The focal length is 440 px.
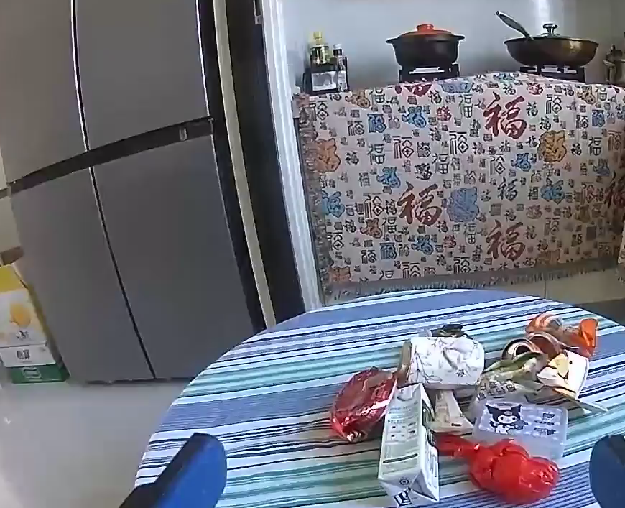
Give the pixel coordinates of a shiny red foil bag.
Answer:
[362,403]

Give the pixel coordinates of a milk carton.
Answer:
[407, 448]

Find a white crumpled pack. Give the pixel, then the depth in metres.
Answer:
(443,360), 0.400 metres

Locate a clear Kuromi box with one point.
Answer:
(522,421)

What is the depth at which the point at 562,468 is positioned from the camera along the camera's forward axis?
12.33 inches

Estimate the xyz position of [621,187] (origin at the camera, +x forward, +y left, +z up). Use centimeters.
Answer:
(102.1, -86.4, 21.8)

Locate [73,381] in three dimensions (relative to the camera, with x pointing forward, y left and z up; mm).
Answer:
(1527, 982, -465)

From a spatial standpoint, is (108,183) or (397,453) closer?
(397,453)

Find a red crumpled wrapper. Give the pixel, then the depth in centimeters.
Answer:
(515, 470), 29.6 centimeters

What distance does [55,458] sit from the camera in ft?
3.706

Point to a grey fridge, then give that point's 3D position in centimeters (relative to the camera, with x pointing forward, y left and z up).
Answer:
[113, 132], at (112.6, 57.4, 34.7)

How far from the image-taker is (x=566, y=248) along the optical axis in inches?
43.88

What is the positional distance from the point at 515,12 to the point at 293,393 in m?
1.617

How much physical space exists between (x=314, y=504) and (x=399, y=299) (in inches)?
15.98

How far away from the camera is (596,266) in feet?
3.684

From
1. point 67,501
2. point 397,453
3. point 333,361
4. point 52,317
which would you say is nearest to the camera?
point 397,453

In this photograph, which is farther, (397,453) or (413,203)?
(413,203)

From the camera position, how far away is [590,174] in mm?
1026

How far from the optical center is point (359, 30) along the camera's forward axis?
1.500 meters

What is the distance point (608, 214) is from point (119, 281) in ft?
4.841

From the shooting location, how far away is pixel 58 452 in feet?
3.795

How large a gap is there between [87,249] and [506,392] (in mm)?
1260

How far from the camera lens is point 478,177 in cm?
108.2
